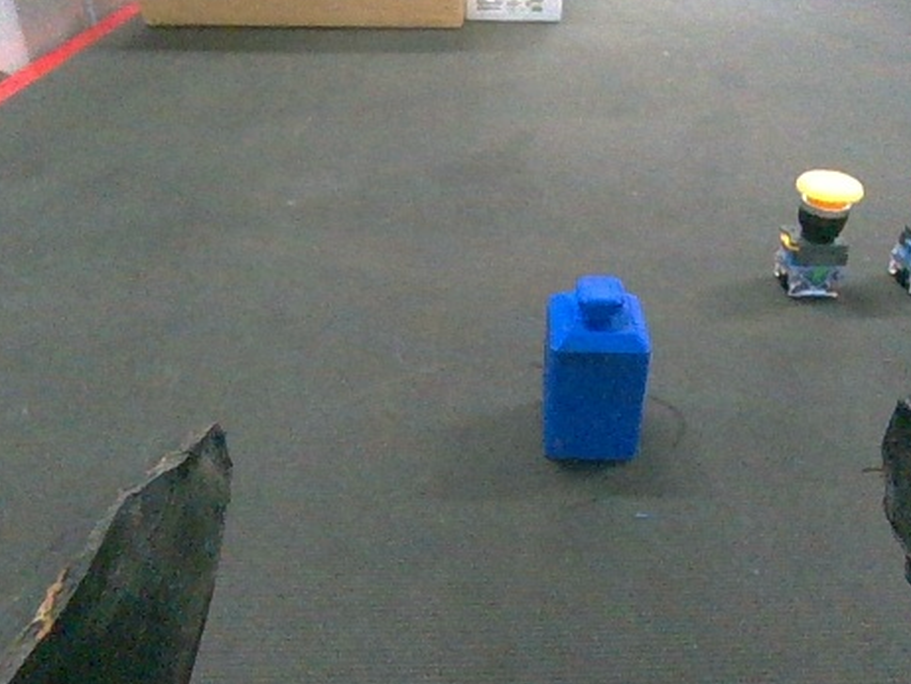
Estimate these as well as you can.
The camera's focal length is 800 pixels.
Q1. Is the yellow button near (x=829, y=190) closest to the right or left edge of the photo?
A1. Right

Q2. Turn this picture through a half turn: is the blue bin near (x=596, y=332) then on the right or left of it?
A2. Left

